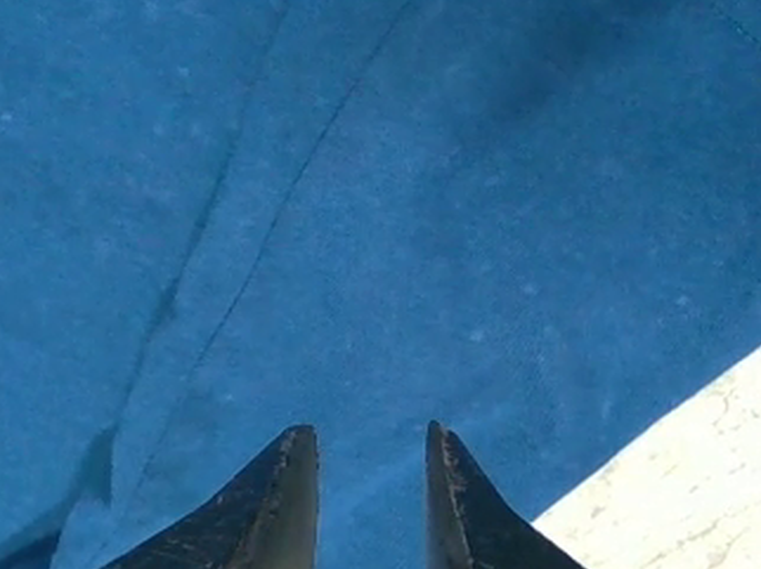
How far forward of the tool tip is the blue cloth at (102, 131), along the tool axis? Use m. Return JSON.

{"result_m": 0.068}

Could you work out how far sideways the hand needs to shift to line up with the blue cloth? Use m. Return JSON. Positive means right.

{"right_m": -0.055}

